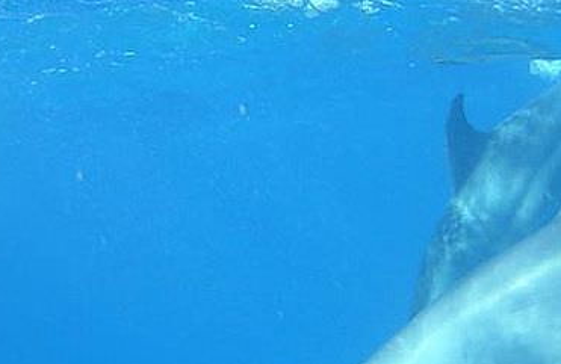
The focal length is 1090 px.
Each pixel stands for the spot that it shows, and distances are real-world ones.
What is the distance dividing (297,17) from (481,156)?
8829 mm

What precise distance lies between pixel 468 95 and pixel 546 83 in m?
8.70

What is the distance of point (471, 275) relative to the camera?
35.4 ft

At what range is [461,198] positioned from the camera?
50.2 feet

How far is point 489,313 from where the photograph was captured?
33.8ft

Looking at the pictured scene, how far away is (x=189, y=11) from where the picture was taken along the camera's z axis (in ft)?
71.6

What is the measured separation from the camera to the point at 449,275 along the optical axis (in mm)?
14505

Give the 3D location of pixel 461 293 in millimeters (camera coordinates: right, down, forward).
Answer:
(1745, 1082, 10636)

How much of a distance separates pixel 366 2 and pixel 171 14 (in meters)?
3.94

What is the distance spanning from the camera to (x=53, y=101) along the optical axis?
3159 centimetres

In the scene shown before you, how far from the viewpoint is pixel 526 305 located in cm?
1022

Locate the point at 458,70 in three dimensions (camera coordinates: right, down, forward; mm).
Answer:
(5965, -3745, 37302)

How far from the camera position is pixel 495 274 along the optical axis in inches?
415

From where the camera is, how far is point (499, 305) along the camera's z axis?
1029 centimetres

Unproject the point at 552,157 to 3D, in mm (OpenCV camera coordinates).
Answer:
(3877, -339, 15926)
